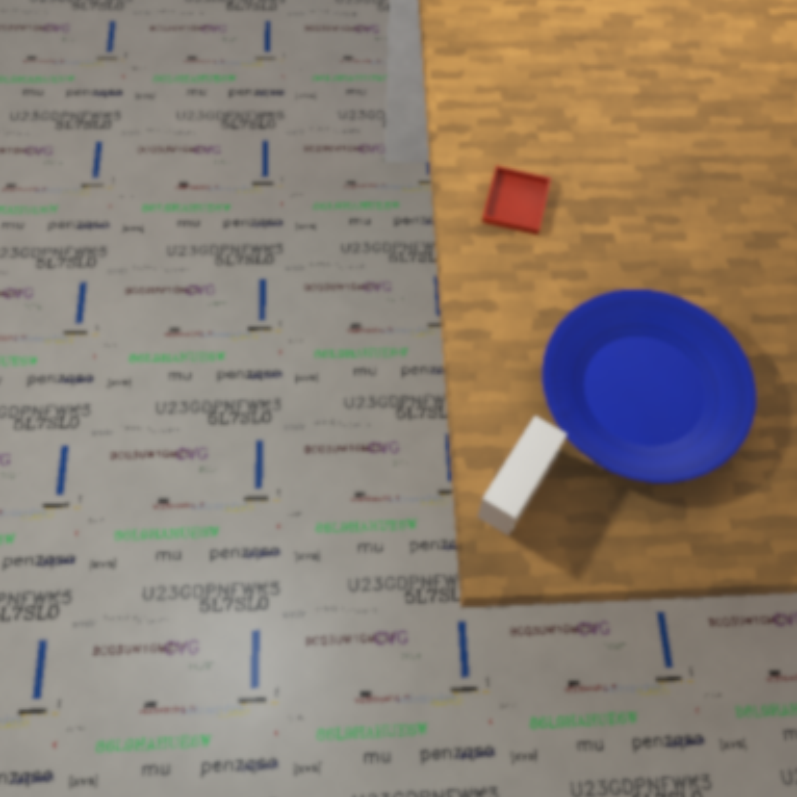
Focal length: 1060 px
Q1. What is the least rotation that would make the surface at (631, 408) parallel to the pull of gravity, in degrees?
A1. 90°

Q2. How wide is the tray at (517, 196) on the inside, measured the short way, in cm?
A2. 5.7cm

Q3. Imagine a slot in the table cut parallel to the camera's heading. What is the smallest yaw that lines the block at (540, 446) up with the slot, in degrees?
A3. 29°

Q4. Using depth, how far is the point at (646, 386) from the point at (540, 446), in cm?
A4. 15.2cm

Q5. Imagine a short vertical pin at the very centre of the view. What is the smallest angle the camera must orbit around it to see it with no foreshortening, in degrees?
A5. 64°

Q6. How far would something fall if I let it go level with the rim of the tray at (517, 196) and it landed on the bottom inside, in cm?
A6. 0.8cm

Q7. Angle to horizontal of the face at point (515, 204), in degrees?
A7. 0°

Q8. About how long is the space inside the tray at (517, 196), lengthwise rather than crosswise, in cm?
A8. 6.6cm

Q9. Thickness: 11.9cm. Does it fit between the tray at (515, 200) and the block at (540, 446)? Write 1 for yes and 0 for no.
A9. 1

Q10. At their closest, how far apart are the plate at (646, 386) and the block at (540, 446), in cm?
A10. 0.8cm

